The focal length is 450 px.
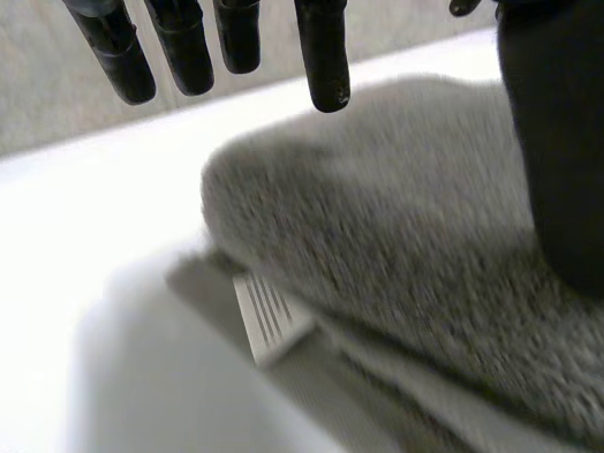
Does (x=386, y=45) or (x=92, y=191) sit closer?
(x=92, y=191)

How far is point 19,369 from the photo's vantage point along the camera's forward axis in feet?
0.838

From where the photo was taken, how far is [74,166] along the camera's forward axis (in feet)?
1.573

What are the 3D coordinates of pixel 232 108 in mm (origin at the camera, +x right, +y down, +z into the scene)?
(-92, -157, 601)

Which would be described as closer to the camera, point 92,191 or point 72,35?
point 92,191

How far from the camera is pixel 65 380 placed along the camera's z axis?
0.244 metres

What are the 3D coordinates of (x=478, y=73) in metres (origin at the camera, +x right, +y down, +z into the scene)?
(0.256, -0.222, 0.632)

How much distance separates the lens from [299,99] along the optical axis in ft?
1.951

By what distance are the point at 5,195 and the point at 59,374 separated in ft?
0.864

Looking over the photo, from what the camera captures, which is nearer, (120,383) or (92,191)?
(120,383)

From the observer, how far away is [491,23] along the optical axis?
865 millimetres

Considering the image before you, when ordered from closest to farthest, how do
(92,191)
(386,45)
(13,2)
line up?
1. (92,191)
2. (13,2)
3. (386,45)

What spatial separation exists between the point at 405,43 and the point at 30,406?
760 mm

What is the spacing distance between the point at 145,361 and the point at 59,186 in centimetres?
26.3

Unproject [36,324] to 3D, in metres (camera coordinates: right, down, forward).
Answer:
(-0.159, 0.059, 0.280)

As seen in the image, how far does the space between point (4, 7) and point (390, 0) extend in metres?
0.551

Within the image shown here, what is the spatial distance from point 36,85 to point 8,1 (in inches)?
3.59

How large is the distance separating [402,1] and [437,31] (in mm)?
100

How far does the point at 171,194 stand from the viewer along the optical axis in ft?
1.296

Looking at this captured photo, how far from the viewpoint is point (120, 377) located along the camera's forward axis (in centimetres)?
24.3

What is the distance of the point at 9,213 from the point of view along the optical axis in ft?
1.297

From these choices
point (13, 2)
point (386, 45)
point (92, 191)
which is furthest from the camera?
point (386, 45)

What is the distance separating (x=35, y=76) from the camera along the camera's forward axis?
54.0 cm
